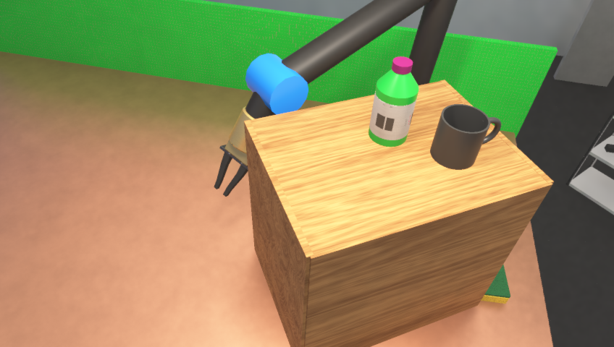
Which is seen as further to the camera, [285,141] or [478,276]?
[478,276]

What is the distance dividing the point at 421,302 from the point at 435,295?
0.101 feet

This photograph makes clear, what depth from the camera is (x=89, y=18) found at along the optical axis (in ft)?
4.750

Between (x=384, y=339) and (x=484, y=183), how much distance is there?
39.7 cm

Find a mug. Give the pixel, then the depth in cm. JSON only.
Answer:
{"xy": [460, 143], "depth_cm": 67.2}

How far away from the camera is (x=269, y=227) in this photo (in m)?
0.786

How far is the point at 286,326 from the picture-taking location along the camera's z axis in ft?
2.861

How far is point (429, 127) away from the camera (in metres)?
0.784

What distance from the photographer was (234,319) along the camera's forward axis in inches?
36.27

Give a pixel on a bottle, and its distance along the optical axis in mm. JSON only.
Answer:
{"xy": [394, 104], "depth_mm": 682}

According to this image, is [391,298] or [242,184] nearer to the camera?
[391,298]

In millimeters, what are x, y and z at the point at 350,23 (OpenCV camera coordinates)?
(82, -287, 843)

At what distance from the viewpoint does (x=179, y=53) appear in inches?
57.67

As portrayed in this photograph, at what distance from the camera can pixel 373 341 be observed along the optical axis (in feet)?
2.872

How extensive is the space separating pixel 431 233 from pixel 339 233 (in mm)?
148

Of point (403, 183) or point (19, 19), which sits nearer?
point (403, 183)

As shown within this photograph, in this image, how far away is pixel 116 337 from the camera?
88.4 cm

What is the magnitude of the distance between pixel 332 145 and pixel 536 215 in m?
2.010

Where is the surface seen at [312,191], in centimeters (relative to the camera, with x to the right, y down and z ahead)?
(0.8, 2.8, 66.4)
